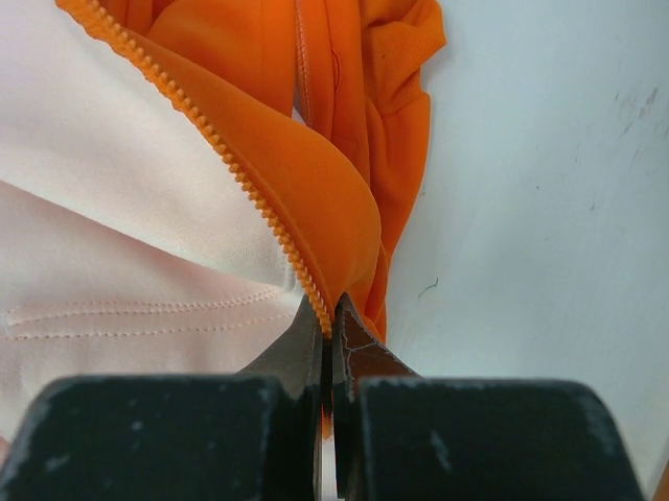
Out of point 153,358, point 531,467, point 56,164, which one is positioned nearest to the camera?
point 531,467

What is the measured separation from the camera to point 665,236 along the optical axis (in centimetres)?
24.8

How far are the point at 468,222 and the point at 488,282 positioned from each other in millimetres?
38

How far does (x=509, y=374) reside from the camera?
24.5 cm

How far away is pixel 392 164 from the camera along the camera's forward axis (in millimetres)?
243

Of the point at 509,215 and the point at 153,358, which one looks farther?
the point at 509,215

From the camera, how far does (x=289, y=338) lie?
0.099 m

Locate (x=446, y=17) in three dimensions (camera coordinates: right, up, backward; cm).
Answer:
(7.2, 15.0, -25.8)

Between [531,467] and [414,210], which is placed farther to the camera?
[414,210]

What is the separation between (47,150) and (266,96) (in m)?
0.100

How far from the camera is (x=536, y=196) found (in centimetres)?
25.1

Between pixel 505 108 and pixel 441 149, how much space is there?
0.159 feet

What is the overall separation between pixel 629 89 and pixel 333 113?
0.190 m

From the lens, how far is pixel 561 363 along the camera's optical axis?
245 millimetres

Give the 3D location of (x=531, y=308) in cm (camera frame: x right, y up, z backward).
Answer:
(12.0, -3.4, -24.7)

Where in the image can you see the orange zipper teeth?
[209, 136]

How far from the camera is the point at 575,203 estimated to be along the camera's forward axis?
0.820 ft

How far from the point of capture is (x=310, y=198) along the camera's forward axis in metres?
0.126
